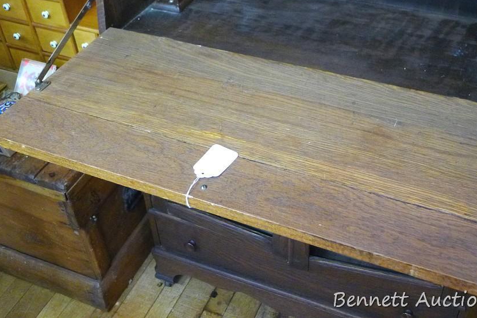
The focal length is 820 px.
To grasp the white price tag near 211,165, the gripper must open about 4 cm.
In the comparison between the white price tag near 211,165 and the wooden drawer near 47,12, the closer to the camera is the white price tag.
